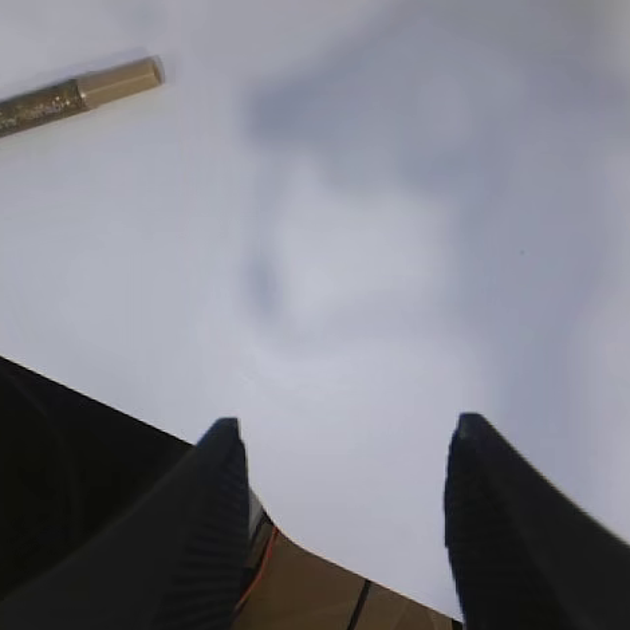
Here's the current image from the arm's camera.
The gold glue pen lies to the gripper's left.
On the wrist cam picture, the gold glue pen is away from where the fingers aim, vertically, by 3.0 cm up.
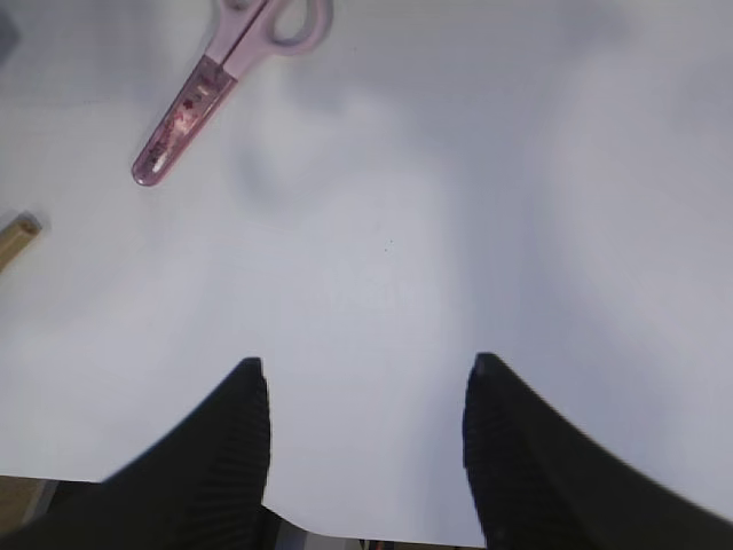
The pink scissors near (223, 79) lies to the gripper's left.
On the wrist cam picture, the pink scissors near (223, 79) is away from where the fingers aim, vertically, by 3.9 cm up.
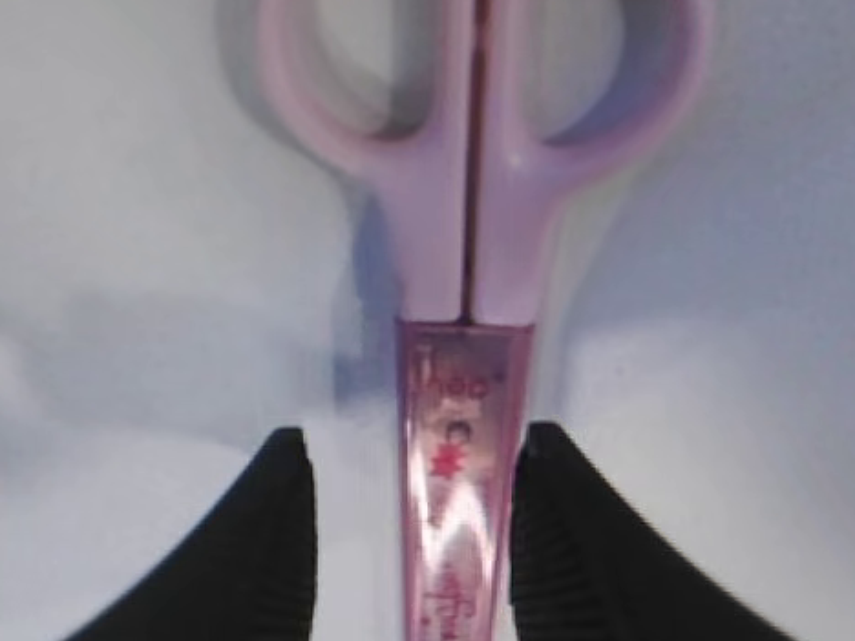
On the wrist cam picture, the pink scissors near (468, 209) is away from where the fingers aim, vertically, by 3.2 cm up.
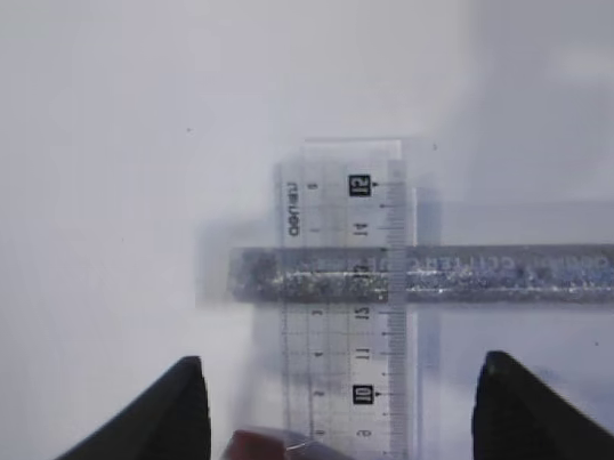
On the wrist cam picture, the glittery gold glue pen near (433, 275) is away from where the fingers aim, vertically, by 1.4 cm up.
